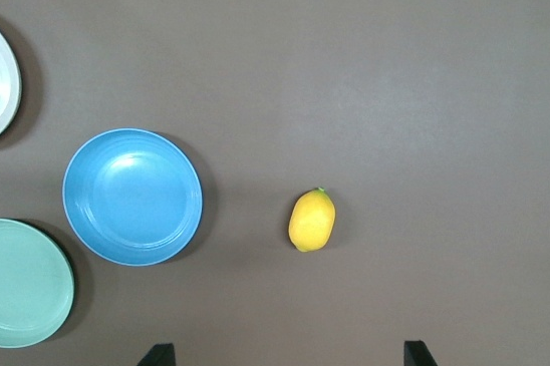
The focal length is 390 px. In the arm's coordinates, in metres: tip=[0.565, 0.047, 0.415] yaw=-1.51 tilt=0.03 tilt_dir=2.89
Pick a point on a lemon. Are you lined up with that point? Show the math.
Lemon: at (312, 215)
Where the gripper would land: (308, 211)
Offset right in the image ≈ 0.006 m
Offset up in the image ≈ -0.004 m
Image right, in the arm's axes = (cos(yaw), sin(yaw)) = (cos(-1.51), sin(-1.51)) = (0.061, -0.998)
Image up, in the arm's axes = (-sin(yaw), cos(yaw)) = (0.998, 0.061)
Move = offset right × image right + offset up × image up = 0.006 × (0.061, -0.998) + (-0.004) × (0.998, 0.061) = (-0.004, -0.006) m
Target = tip + move = (0.565, 0.047) + (-0.004, -0.006) = (0.561, 0.041) m
Length of the move = √((-0.004)² + (-0.006)²) = 0.007 m
Lined up (within 0.02 m)? 0.007 < 0.02, so yes
